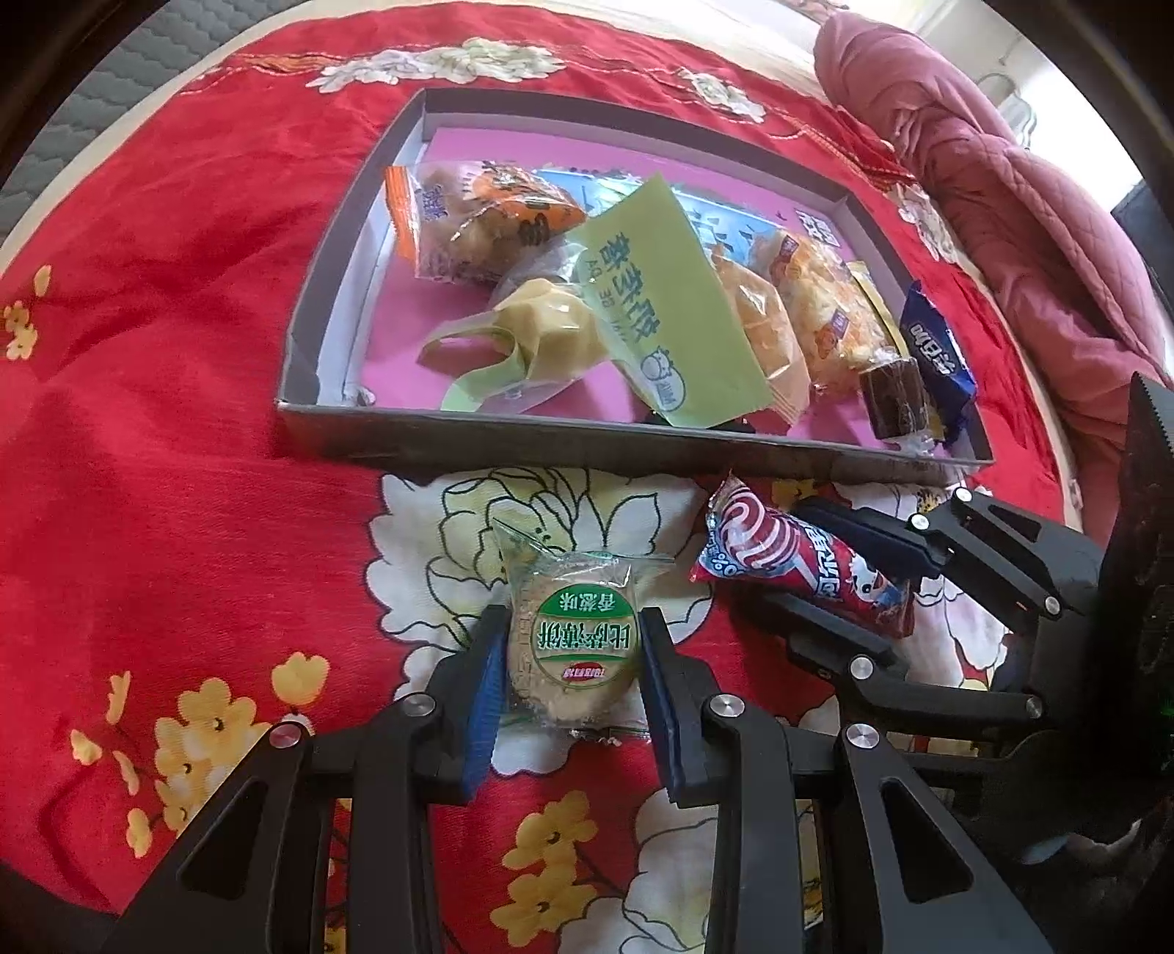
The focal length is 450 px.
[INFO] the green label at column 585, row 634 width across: 25 mm
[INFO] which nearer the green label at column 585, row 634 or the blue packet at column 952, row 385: the green label
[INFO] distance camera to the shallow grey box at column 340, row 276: 123 mm
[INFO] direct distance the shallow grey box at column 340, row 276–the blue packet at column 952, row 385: 249 mm
